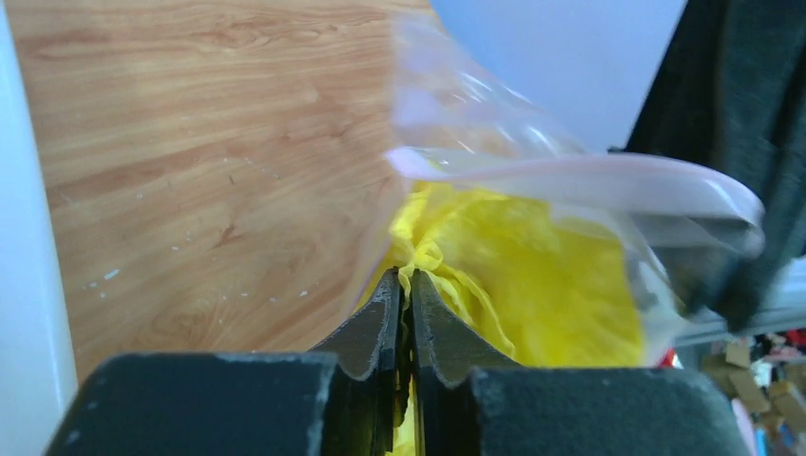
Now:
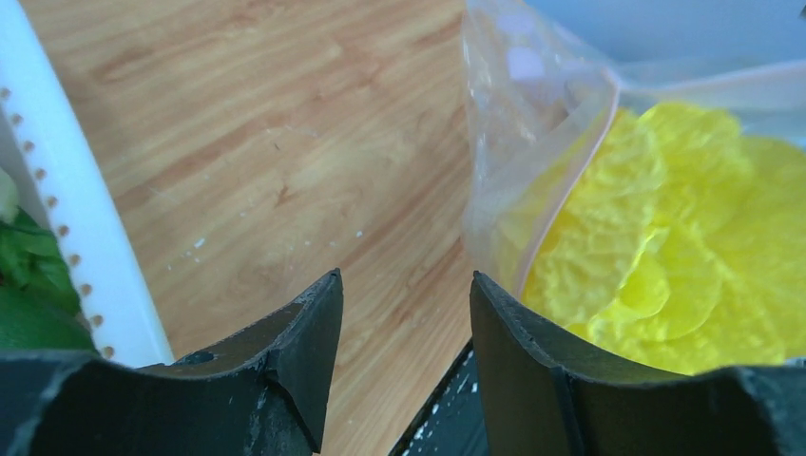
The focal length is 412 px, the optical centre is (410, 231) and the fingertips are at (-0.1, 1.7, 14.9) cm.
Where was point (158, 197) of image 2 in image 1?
[70, 207]
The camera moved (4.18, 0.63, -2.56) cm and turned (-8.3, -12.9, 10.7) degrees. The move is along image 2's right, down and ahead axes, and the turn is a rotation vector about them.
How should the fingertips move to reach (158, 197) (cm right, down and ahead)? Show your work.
Match in image 1: (70, 207)
Lens distortion: small
Without the rotation = (70, 207) rotated by (8.3, 12.9, -10.7) degrees = (197, 202)
Disparity in x = 197 - 158 = 39 px
Pixels from centre = 197 - 410 = -213 px
Depth = (focal length * move right - pixels from centre * move ahead) / disparity = (412 * 4.18 - (-213) * (-2.56)) / 39 = (1722.16 - 545.28) / 39 = 1176.88 / 39 = 30.2 cm
Right of the camera ≈ -18.7 cm
Down from the camera ≈ -2.6 cm
From the fingertips = (right, down, depth) - fingertips = (-18.7, -2.6, 30.2) - (-0.1, 1.7, 14.9) = (-18.6, -4.3, 15.3) cm
Would the fingertips close on that exact spot? no
